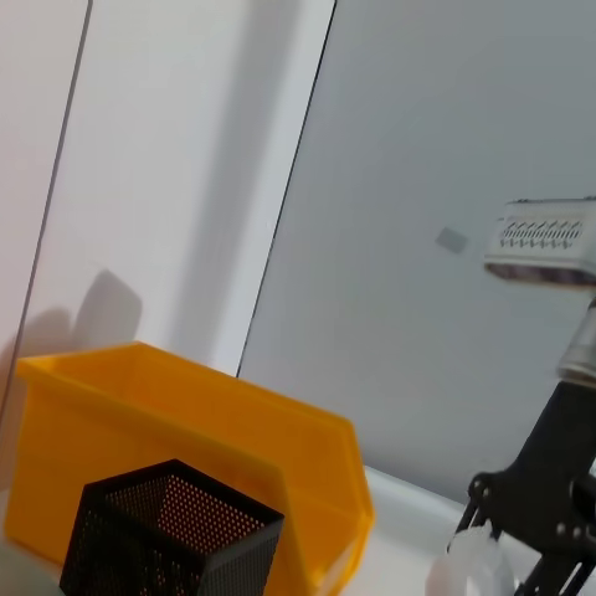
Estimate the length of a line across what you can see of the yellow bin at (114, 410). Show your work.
True size ≈ 23.4 cm
Edges: (20, 441), (369, 494)
Size in pixels = √((369 − 20)² + (494 − 441)²) = 353 px
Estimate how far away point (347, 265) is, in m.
0.838
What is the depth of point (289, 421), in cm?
53.8
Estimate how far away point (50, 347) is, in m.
0.548
